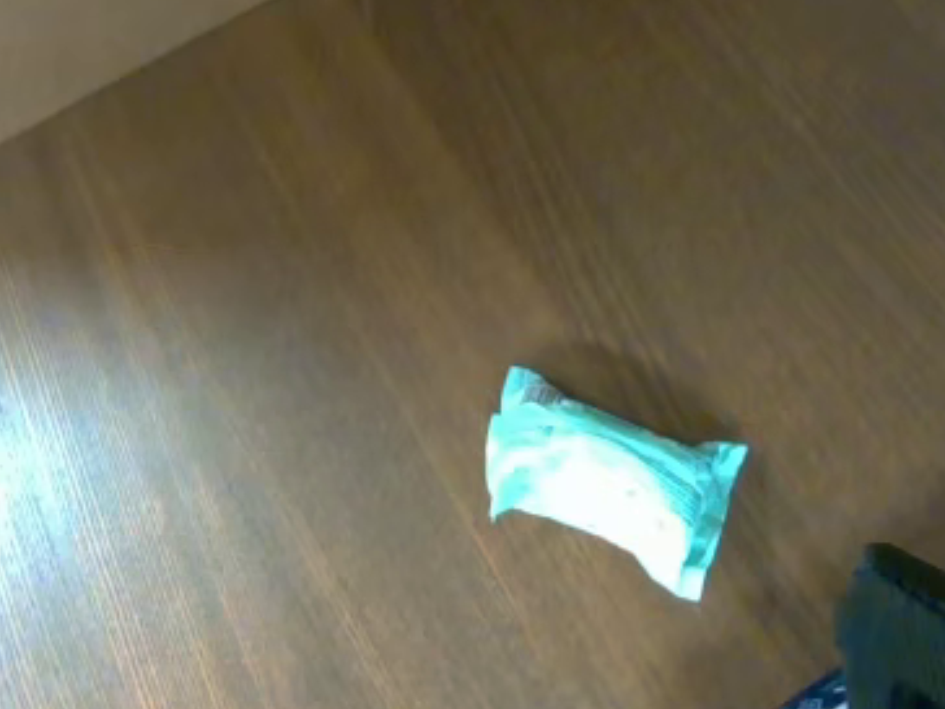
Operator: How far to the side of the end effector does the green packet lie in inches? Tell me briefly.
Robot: About 2.7 in to the right.
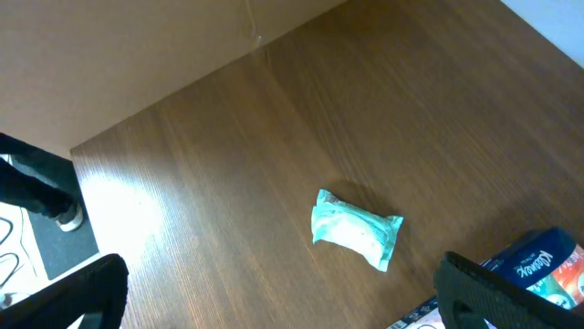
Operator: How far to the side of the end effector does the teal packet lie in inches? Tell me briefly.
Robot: About 2.9 in to the right.
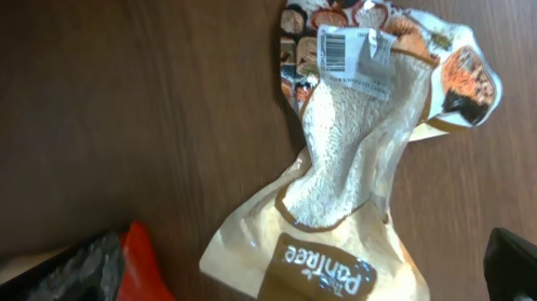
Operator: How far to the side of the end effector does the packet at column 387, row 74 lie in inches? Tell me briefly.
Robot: About 1.7 in to the right.
